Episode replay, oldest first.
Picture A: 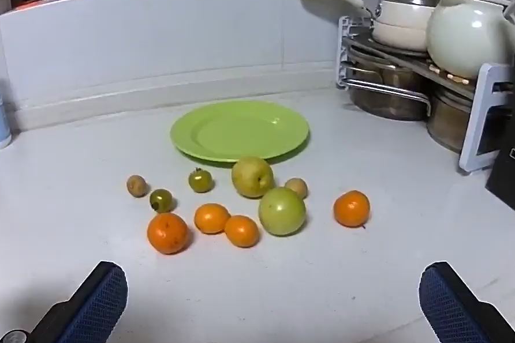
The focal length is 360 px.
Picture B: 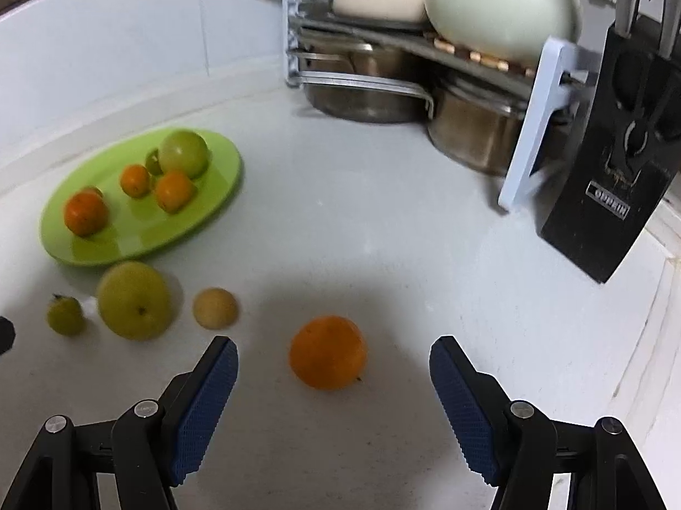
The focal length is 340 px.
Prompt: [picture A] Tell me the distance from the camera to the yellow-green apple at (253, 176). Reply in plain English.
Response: That's 416 mm.

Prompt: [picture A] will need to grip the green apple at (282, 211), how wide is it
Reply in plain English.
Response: Around 51 mm, I'd say.

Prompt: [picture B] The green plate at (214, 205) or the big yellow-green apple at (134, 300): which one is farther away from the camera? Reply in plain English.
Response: My answer is the green plate.

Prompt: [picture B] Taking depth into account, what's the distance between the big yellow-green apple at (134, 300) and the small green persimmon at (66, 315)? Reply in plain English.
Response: Straight line: 73 mm.

